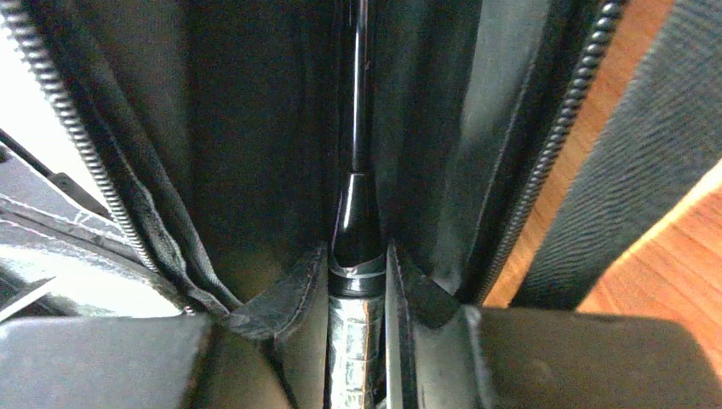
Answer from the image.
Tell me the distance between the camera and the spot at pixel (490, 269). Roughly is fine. approx. 11 centimetres
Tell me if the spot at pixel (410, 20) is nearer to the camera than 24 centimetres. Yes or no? yes
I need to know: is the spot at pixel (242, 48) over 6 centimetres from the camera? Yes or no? yes
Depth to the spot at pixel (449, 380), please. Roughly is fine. approx. 3 centimetres
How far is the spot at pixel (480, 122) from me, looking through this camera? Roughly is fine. approx. 10 centimetres
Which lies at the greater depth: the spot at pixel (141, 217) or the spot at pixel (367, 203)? the spot at pixel (367, 203)
